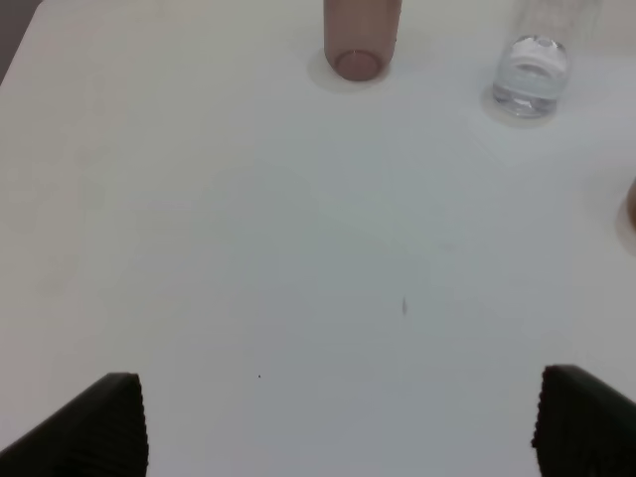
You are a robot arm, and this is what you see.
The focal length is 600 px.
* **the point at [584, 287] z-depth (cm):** 41.0
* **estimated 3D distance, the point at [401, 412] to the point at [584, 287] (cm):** 15.7
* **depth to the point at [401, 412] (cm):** 35.4
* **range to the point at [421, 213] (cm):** 45.3
